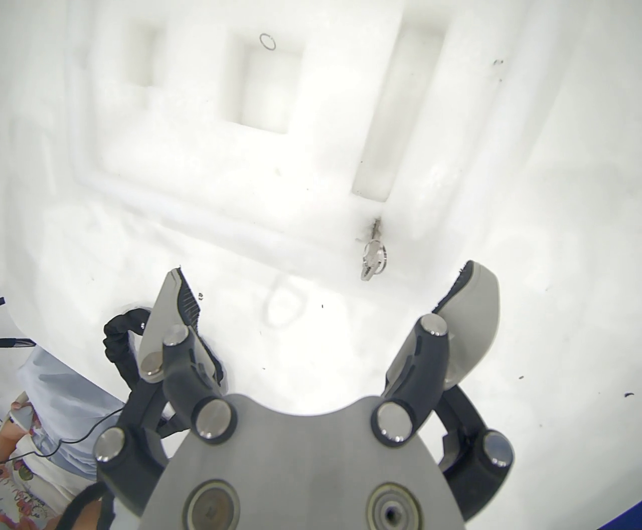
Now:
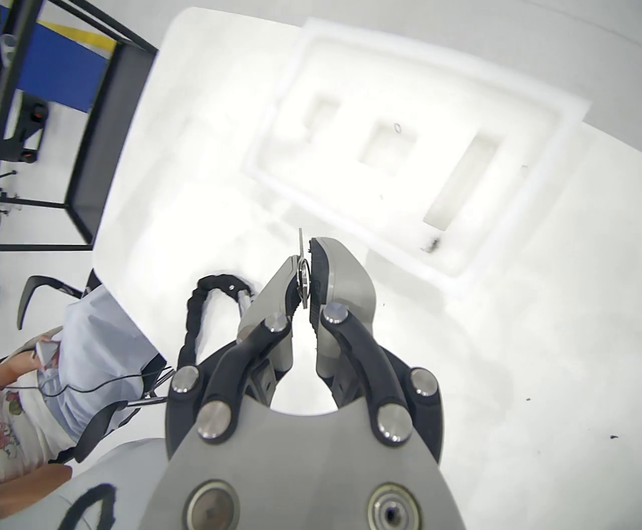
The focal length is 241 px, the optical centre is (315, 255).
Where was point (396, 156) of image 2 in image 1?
[281, 93]
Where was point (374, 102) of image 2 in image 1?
[217, 2]
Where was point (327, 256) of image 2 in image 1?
moved
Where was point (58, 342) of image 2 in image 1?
[31, 404]
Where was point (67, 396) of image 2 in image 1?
[66, 449]
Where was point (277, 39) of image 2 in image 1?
out of view
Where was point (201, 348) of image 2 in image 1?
hidden
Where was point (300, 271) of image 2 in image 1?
moved
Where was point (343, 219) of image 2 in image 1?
[232, 220]
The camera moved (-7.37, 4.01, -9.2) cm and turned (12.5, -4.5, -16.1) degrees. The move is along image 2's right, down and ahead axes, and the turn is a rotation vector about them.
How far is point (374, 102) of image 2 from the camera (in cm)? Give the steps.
In image 1: (217, 2)
Lens distortion: too large to triangulate
Estimated depth ≈ 26.0 cm
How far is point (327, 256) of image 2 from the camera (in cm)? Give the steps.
In image 1: it moved, so can't triangulate
Estimated depth ≈ 10.2 cm
